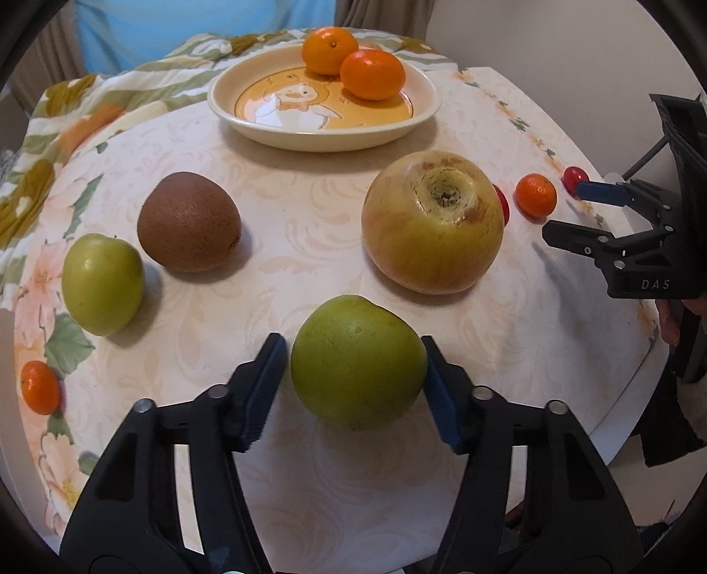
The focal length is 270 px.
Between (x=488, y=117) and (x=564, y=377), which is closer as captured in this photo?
(x=564, y=377)

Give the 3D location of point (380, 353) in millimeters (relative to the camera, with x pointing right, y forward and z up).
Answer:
(9, 82, -26)

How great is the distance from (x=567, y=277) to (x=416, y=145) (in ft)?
0.53

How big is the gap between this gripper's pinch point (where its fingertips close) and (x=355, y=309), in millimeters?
44

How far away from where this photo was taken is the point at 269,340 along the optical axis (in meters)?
0.11

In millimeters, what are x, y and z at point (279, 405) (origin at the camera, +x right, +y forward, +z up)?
(-34, 112, -63)

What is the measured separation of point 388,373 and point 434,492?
84mm

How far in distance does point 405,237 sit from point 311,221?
0.226 feet

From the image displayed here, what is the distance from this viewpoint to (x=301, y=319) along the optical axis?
0.13 m

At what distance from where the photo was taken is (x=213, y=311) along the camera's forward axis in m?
0.13

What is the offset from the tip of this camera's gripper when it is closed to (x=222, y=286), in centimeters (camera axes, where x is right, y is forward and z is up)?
(-7.0, 0.4, 2.6)

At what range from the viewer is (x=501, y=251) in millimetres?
164

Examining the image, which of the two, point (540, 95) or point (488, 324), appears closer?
point (488, 324)

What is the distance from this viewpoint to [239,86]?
0.20 meters

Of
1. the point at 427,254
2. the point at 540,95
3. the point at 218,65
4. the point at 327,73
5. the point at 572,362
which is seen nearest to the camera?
the point at 427,254

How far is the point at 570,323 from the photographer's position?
0.475ft

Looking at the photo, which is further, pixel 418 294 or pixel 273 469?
pixel 418 294

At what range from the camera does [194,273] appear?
5.37 inches

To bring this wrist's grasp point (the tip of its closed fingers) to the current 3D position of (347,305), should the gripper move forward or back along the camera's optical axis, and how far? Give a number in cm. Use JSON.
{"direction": "back", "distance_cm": 3.7}

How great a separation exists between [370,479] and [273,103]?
28.2cm

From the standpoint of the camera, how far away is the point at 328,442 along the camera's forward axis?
0.351ft

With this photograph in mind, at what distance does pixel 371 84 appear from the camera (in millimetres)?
193

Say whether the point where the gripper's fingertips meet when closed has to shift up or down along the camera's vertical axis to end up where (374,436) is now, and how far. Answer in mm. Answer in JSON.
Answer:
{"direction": "down", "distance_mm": 43}

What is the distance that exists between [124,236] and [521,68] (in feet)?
3.67

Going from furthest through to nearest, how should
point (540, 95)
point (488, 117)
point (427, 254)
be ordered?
point (540, 95) > point (488, 117) > point (427, 254)

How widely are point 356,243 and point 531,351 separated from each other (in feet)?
0.41

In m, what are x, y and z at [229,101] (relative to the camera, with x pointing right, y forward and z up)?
(-0.109, 0.190, 0.150)
